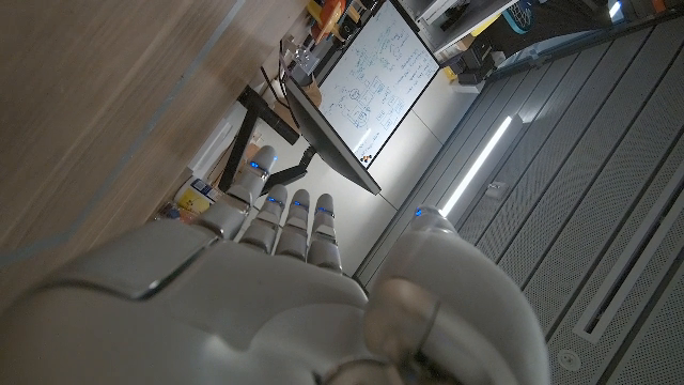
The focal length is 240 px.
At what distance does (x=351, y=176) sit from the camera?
70.2 centimetres

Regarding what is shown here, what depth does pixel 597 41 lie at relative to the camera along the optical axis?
71.84 inches

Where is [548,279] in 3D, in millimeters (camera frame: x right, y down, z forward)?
(1106, 393, 1239)

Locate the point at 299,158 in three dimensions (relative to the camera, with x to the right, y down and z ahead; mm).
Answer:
(-378, -366, 2378)

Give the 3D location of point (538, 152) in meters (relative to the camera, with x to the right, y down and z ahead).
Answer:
(1.463, -0.309, 1.726)

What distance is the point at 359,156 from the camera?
217.6 cm

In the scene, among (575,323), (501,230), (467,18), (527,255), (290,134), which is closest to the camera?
(290,134)

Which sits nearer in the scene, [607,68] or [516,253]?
[516,253]

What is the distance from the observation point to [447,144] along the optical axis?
2632 millimetres

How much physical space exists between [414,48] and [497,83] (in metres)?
1.15

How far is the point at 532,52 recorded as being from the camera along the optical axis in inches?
89.71

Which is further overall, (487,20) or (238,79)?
(487,20)

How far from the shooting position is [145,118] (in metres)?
0.28

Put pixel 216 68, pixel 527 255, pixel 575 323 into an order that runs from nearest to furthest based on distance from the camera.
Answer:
pixel 216 68 → pixel 575 323 → pixel 527 255

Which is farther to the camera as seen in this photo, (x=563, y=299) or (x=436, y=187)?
(x=436, y=187)

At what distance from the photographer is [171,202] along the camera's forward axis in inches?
30.09

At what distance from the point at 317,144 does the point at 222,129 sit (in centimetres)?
25.6

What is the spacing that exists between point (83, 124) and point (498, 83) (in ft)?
10.72

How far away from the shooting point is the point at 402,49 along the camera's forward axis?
211.2 cm

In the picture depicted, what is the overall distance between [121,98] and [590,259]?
1752 mm

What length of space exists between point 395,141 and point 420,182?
511 millimetres

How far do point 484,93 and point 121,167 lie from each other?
3.22 m

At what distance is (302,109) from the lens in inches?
23.72
